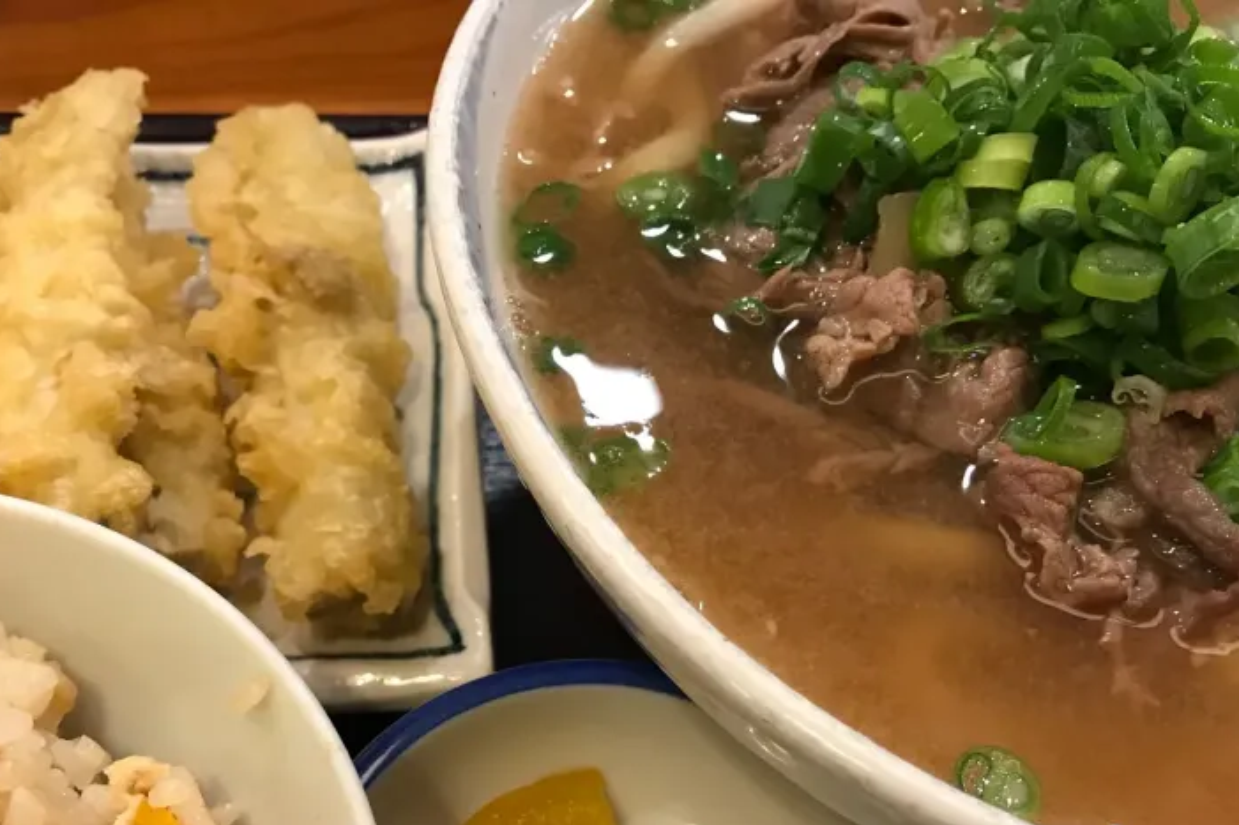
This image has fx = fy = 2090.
grip width for the chopped green onion located at 1068,430 = 1.2 cm
the tempura stick located at 310,357 aperture needed = 3.1 cm
distance from the tempura stick located at 310,357 to the green onion garnish located at 1220,246 = 15.5 cm
farther of the chopped green onion located at 1068,430 and the tempura stick located at 310,357 = the tempura stick
